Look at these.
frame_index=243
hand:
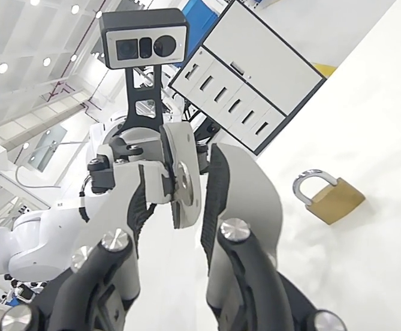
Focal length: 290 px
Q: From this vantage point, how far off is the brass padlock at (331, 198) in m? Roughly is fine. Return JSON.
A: {"estimate_m": 0.3}
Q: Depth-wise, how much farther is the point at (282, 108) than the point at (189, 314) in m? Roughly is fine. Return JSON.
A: {"estimate_m": 1.7}
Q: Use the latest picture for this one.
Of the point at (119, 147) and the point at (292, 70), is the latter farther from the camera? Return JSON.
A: {"estimate": true}
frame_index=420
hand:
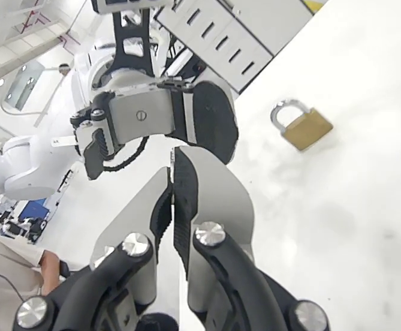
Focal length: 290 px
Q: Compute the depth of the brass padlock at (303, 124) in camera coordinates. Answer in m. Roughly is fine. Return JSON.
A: {"estimate_m": 0.3}
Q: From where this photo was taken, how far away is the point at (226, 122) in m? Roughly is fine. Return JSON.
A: {"estimate_m": 0.2}
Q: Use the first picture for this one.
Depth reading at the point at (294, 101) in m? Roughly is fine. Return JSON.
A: {"estimate_m": 2.1}
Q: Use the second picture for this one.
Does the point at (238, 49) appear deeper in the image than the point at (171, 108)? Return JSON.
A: {"estimate": true}
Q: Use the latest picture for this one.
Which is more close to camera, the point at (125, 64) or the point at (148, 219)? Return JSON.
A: {"estimate": "point at (148, 219)"}
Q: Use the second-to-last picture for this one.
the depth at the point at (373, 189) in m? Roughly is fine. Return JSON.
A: {"estimate_m": 0.3}
